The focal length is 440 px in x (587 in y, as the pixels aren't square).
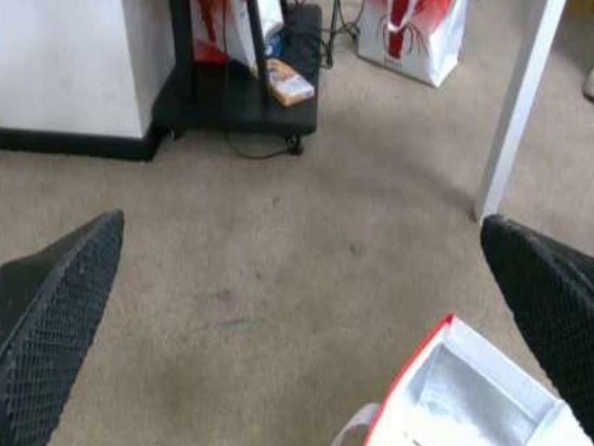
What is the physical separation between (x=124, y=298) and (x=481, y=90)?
3.782 ft

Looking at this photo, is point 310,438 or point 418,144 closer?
point 310,438

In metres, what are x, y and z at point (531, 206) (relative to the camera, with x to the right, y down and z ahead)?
(0.533, -0.028, 1.023)

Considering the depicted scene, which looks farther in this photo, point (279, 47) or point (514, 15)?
point (514, 15)

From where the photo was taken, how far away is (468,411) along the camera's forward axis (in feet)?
1.400

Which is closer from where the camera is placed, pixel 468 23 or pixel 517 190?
pixel 517 190

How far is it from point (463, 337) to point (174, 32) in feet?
2.863

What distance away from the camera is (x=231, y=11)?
3.392 feet

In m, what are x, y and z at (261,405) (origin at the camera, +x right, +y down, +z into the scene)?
(-0.055, 0.211, 0.675)

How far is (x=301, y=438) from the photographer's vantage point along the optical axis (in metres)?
0.645

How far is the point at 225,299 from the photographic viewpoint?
802mm

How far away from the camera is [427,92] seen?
4.430 feet

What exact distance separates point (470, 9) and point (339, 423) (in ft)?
5.286

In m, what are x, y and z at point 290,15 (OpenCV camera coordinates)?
(-0.022, -0.529, 1.461)

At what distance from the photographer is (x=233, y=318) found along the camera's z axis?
776mm

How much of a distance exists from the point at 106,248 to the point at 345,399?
636 millimetres

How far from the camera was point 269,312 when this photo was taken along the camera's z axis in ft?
2.593

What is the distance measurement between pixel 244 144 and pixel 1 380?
1.075 metres

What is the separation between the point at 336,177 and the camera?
1056 millimetres

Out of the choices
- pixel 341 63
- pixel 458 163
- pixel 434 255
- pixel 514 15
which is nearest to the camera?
pixel 434 255

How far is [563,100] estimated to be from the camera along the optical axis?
1.362 meters

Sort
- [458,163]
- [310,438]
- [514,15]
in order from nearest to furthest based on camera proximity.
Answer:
[310,438] < [458,163] < [514,15]

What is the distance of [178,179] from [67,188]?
0.845 feet
